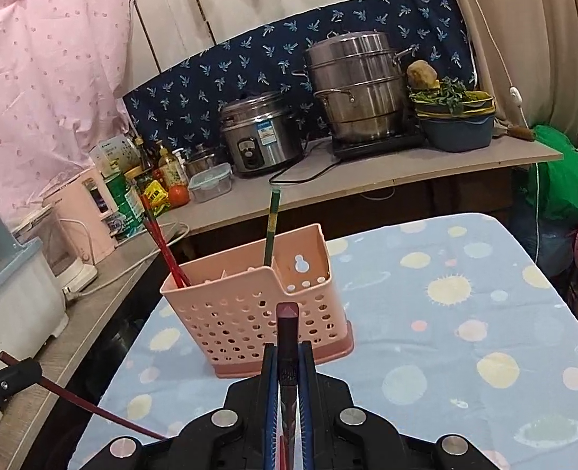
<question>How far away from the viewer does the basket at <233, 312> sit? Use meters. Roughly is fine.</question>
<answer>Close to 0.34 m.</answer>
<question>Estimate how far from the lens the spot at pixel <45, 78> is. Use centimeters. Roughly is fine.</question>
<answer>The spot at pixel <45, 78> sits about 85 cm away.</answer>
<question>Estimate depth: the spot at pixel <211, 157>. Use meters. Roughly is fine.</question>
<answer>Roughly 1.22 m from the viewpoint.</answer>
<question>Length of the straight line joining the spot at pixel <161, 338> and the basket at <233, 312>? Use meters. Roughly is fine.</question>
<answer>Roughly 0.26 m.</answer>
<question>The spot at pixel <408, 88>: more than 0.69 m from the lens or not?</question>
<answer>Yes</answer>
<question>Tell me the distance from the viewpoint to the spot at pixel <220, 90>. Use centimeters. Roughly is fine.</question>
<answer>Somewhere near 123 cm.</answer>
